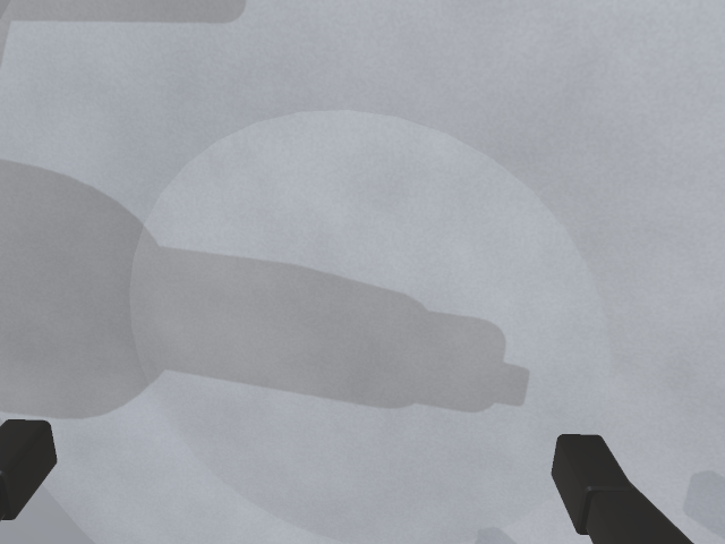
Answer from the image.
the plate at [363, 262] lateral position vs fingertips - 0.012 meters to the right
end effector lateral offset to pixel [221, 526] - 0.033 meters to the left
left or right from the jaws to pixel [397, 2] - right
